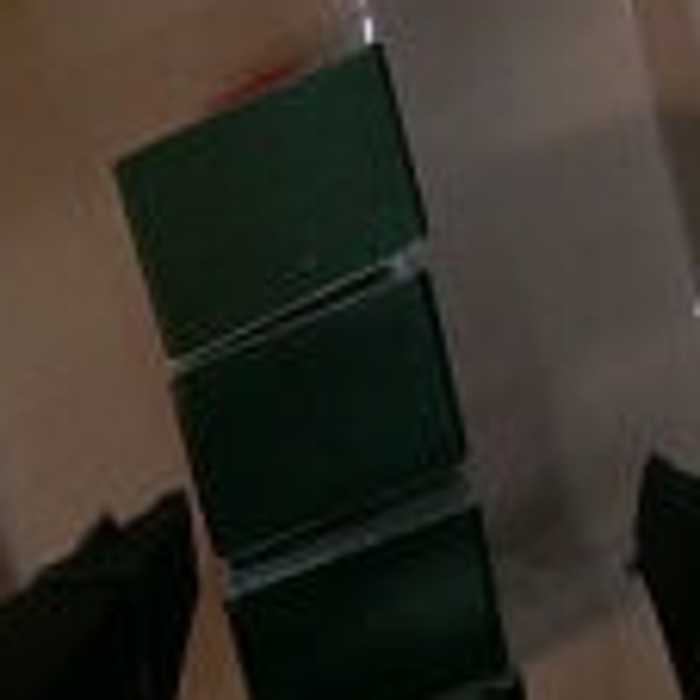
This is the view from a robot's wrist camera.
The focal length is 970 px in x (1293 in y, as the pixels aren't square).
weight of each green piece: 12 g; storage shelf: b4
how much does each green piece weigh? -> 12 g
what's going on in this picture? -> a row of dark green rectangular pieces runs between two black gripper fingers, with a brownish surface and a greyish area behind them.
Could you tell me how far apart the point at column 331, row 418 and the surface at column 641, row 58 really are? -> 3 inches
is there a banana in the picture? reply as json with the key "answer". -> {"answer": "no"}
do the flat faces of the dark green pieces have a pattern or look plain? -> plain, no pattern
